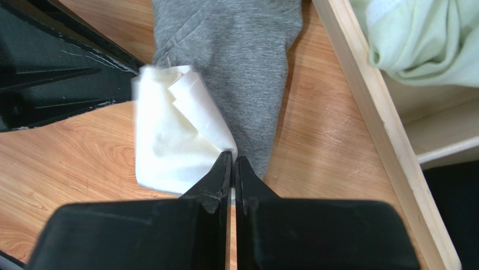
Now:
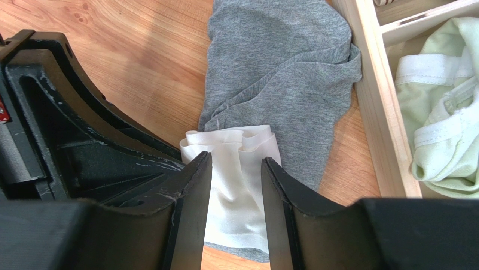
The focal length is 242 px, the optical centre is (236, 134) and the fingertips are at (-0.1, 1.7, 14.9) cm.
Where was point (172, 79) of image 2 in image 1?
[129, 40]
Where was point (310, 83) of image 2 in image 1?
[257, 4]
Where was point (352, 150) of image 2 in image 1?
[323, 73]
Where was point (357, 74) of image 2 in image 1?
out of view
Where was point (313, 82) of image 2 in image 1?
[259, 3]
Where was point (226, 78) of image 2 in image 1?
[170, 11]
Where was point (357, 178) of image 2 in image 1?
[334, 103]
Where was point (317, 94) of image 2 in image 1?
[267, 17]
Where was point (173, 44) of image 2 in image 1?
[122, 3]
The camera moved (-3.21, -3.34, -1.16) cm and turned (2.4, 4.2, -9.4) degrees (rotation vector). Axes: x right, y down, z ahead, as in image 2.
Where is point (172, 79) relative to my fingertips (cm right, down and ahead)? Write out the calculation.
Same point in image 1: (129, 40)
Lens distortion: small
With the camera's turn undone = (129, 40) rotated by (-2.4, -4.2, 9.4) degrees = (126, 31)
Shift in y = 31 - 79 = -48 px
Pixels from centre = 31 - 134 = -103 px
Depth = (focal length · move down - pixels from centre · move ahead) / shift = (242 · (-3.34) - (-103) · (-1.16)) / (-48) = (-808.28 - 119.48) / (-48) = -927.76 / (-48) = 19.3 cm
Right of the camera = (x - centre x) · depth / focal length = (172 - 236) · 19.3 / 242 = -5.1 cm
Down from the camera = (y - centre y) · depth / focal length = (79 - 134) · 19.3 / 242 = -4.4 cm
From the fingertips = (right, down, depth) - fingertips = (-5.1, -4.4, 19.3) - (-0.1, 1.7, 14.9) = (-5.0, -6.1, 4.4) cm
Between the fingers? no
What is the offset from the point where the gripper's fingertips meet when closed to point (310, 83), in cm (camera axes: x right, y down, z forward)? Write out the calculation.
Same point in image 1: (257, 4)
Lens distortion: small
With the camera's turn undone = (257, 4) rotated by (-2.4, -4.2, 9.4) degrees = (259, 21)
Shift in y = 21 - 83 = -62 px
Pixels from centre = 21 - 134 = -113 px
Depth = (focal length · move down - pixels from centre · move ahead) / shift = (242 · (-3.34) - (-113) · (-1.16)) / (-62) = (-808.28 - 131.08) / (-62) = -939.36 / (-62) = 15.2 cm
Right of the camera = (x - centre x) · depth / focal length = (310 - 236) · 15.2 / 242 = 4.6 cm
Down from the camera = (y - centre y) · depth / focal length = (83 - 134) · 15.2 / 242 = -3.2 cm
From the fingertips = (right, down, depth) - fingertips = (4.6, -3.2, 15.2) - (-0.1, 1.7, 14.9) = (4.7, -4.9, 0.3) cm
Between the fingers? no
